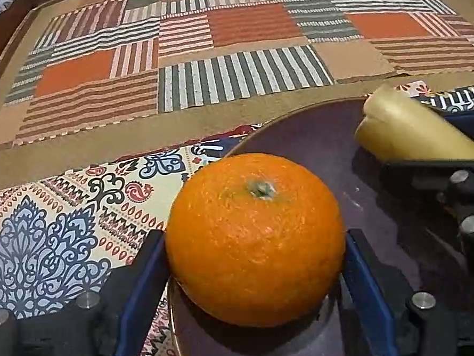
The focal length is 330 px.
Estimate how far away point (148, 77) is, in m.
0.557
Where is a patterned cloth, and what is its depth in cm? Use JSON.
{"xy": [175, 38], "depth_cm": 64.2}
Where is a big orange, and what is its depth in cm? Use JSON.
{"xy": [255, 235], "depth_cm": 9.1}
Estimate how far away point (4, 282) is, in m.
0.136
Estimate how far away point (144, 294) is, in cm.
8.2
